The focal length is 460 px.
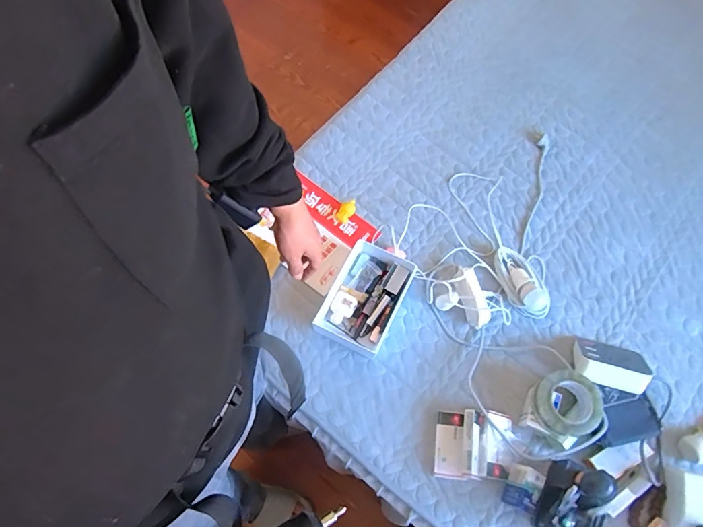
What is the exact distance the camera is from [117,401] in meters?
0.256

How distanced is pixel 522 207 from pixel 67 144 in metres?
1.045

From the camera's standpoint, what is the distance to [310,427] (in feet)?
2.962

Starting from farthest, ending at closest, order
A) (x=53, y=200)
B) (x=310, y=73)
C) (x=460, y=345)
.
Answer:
1. (x=310, y=73)
2. (x=460, y=345)
3. (x=53, y=200)

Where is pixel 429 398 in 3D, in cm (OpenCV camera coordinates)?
(16.2, 27.9, 91.7)

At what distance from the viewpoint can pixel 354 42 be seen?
1828 millimetres

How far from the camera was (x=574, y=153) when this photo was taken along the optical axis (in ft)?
3.786

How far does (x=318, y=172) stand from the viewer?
1140mm

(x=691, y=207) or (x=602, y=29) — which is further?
(x=602, y=29)

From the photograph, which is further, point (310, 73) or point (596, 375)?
point (310, 73)

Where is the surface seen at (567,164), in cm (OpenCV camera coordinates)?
(53.9, -24.3, 114.5)

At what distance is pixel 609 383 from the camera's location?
34.56 inches

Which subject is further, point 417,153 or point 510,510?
point 417,153

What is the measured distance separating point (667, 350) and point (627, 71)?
2.433ft

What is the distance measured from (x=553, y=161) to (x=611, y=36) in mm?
404

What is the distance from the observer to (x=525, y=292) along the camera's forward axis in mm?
965

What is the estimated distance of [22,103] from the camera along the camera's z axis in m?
0.184

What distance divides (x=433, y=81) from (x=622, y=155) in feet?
1.675

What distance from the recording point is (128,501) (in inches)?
11.48

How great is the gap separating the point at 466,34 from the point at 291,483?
1.349 m

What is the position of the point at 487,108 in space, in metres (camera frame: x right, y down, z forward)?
(0.349, -0.391, 1.191)

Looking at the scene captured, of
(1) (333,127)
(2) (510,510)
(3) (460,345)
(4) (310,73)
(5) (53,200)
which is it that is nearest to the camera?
(5) (53,200)

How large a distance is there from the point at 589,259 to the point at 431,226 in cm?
36.7
